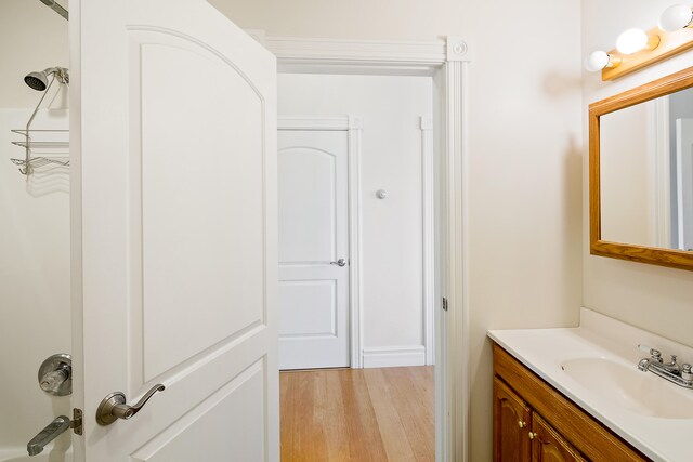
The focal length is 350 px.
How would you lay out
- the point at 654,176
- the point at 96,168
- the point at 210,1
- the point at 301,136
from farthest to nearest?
the point at 301,136, the point at 210,1, the point at 654,176, the point at 96,168

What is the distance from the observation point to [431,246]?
9.93 feet

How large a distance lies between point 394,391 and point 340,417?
0.52 m

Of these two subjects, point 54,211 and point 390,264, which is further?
point 390,264

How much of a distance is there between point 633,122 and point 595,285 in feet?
2.24

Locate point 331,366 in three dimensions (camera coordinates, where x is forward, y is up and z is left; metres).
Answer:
(2.98, -1.16, 0.13)

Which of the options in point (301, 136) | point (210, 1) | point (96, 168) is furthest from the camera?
point (301, 136)

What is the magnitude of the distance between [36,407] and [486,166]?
2103mm

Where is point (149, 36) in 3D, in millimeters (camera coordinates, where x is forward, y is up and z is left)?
(850, 477, 481)

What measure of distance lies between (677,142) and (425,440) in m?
1.87

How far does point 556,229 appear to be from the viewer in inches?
62.0

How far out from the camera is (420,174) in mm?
3012

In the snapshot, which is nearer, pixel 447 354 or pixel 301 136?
pixel 447 354

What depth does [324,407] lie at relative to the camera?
2.40 m

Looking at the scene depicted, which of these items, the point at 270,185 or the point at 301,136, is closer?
the point at 270,185

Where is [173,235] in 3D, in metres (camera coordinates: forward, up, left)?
(0.91, -0.01, 0.45)

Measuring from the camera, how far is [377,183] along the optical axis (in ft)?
9.75

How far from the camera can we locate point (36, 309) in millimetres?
1334

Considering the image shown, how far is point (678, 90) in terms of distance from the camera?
1.09 meters

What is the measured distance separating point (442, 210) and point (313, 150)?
163 cm

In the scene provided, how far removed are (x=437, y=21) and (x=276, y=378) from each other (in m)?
1.66

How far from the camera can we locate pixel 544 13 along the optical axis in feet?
5.08

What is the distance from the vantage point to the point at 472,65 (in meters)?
1.53
